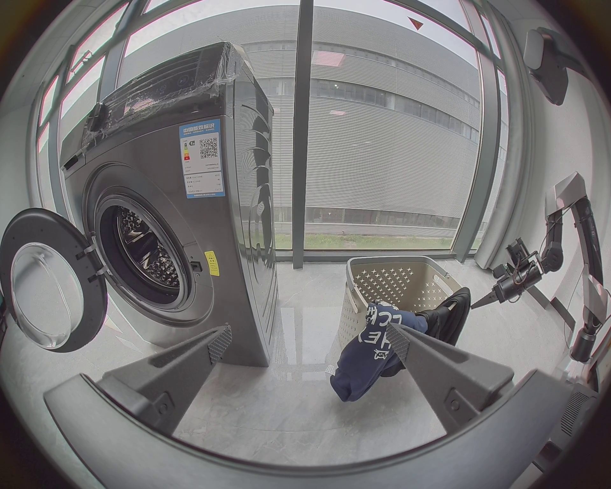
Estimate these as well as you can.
<question>Camera-to-spot at pixel column 374, row 248 range (centimeters)? A rough figure will do.</question>
<answer>123 cm.</answer>
<question>In this picture, how far from the camera is the spot at pixel column 359, row 243 (centimeters)? A rough figure will do.</question>
<answer>120 cm.</answer>
<question>What is the depth value of the spot at pixel column 201, row 253 (centimeters)? A rough figure will do.</question>
<answer>28 cm.</answer>
<question>Tell me the distance from the camera to the spot at pixel column 372, row 350. [centimeters] A rough figure will do.</question>
<answer>33 cm.</answer>
<question>What distance is the spot at pixel column 248, row 159 from the camera at (centimeters)? A rough figure will do.</question>
<answer>28 cm.</answer>
<question>How far does the camera sit from the spot at pixel column 371, row 332 (centimeters)? A rough figure will do.</question>
<answer>32 cm.</answer>
